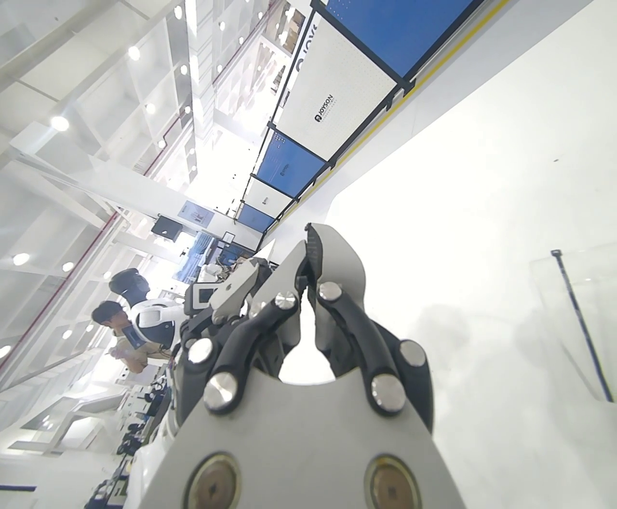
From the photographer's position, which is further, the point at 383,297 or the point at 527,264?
the point at 383,297

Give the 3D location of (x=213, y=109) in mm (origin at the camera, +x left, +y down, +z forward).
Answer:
(2348, -3184, 5136)

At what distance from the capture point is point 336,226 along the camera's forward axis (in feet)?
2.098

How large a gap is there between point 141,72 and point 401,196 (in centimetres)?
561.9

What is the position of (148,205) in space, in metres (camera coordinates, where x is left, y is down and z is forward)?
(3.149, -0.718, 4.127)

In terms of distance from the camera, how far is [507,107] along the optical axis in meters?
0.295

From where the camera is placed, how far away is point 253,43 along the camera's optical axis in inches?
197.83

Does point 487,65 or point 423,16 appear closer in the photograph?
point 487,65

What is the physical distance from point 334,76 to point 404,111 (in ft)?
2.581

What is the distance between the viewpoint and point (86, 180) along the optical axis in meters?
3.697

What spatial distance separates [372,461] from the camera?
0.158 ft

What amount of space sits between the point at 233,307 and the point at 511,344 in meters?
0.239

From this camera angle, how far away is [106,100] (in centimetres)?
367.4

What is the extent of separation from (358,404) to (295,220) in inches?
134.20

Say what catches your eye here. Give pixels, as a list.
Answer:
- clear holder [549,299]

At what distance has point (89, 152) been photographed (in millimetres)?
3813

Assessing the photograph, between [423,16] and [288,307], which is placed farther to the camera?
[423,16]

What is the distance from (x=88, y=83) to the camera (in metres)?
3.165
